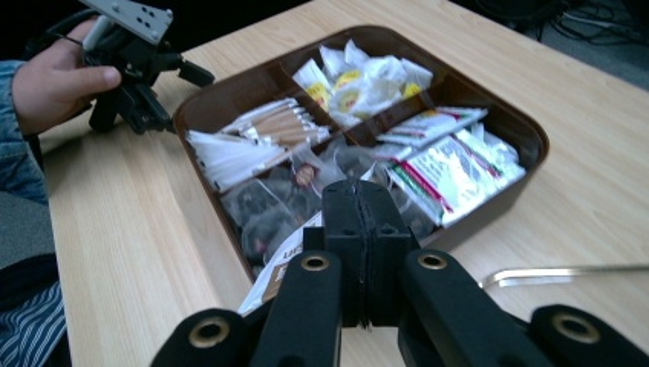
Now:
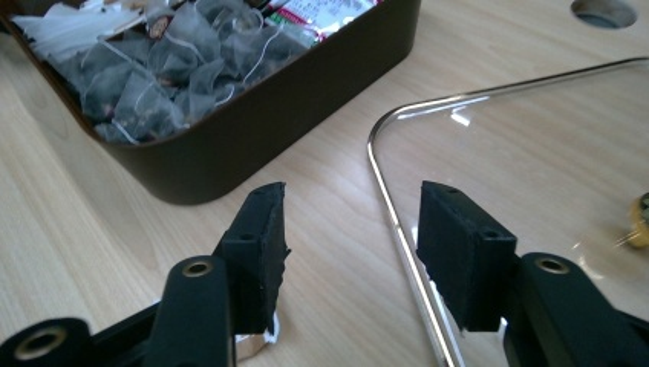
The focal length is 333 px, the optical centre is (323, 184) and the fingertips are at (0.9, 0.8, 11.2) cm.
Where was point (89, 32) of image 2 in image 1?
[245, 164]
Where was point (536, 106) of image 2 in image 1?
[644, 295]
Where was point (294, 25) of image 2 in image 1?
[418, 185]
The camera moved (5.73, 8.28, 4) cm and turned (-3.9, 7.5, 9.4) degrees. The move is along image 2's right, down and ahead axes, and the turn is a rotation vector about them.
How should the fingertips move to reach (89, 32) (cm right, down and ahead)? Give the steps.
In image 1: (245, 164)
Lens distortion: small
With the camera's turn undone = (245, 164) rotated by (3.9, -7.5, -9.4) degrees = (193, 157)
Disparity in y = 157 − 32 = 125 px
Pixels from centre = 157 − 184 = -27 px
Depth = (focal length × move down − pixels from centre × move ahead) ÷ disparity = (333 × 8.28 − (-27) × 4) ÷ 125 = (2757.24 − (-108)) ÷ 125 = 2865.24 ÷ 125 = 22.9 cm
Right of the camera ≈ -16.2 cm
Down from the camera ≈ -10.6 cm
Offset = (right, down, depth) − fingertips = (-16.2, -10.6, 22.9) − (0.9, 0.8, 11.2) = (-17.1, -11.4, 11.7) cm
Is that point where the fingertips would close? no
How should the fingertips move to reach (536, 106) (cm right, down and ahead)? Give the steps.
In image 1: (644, 295)
Lens distortion: small
With the camera's turn undone = (644, 295) rotated by (3.9, -7.5, -9.4) degrees = (575, 216)
Disparity in y = 216 − 106 = 110 px
Pixels from centre = 216 − 184 = 32 px
Depth = (focal length × move down − pixels from centre × move ahead) ÷ disparity = (333 × 8.28 − 32 × 4) ÷ 110 = (2757.24 − 128) ÷ 110 = 2629.24 ÷ 110 = 23.9 cm
Right of the camera ≈ 15.5 cm
Down from the camera ≈ -5.7 cm
Offset = (right, down, depth) − fingertips = (15.5, -5.7, 23.9) − (0.9, 0.8, 11.2) = (14.6, -6.5, 12.7) cm
Is that point where the fingertips would close? no
